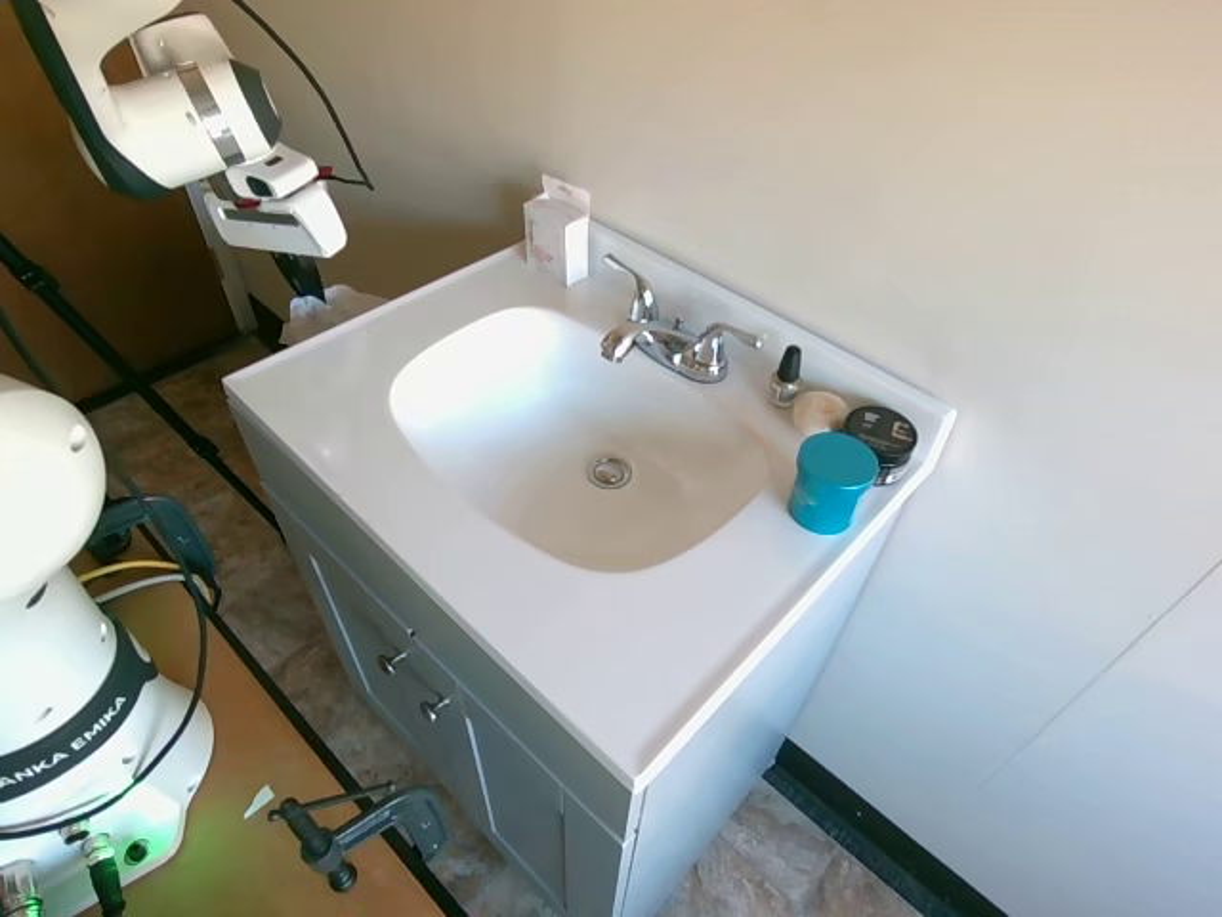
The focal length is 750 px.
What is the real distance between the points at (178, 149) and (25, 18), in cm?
17.1
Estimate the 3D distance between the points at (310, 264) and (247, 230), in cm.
8.0
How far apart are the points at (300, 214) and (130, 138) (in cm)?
17.8
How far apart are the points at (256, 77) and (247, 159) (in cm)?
7.8
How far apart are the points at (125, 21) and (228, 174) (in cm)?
27.6
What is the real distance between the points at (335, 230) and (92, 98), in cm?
27.4
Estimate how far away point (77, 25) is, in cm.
55.1
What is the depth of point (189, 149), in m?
0.718
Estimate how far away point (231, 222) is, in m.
0.924
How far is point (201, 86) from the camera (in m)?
0.707
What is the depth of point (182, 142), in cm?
71.2
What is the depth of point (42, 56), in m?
0.574
